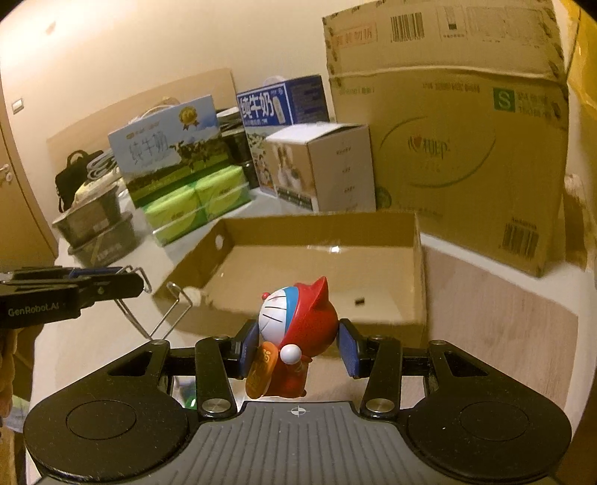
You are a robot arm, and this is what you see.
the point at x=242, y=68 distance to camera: 1505mm
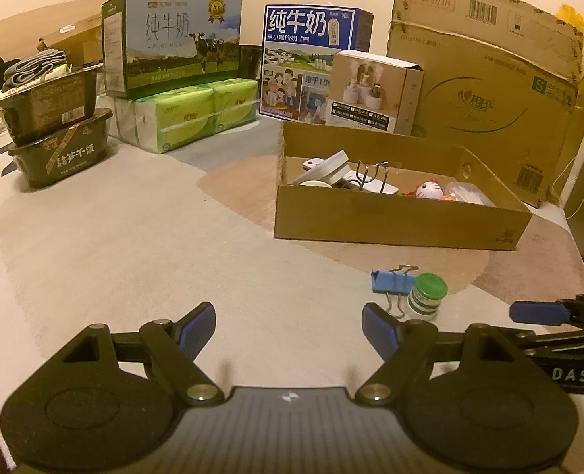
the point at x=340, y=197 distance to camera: 281mm
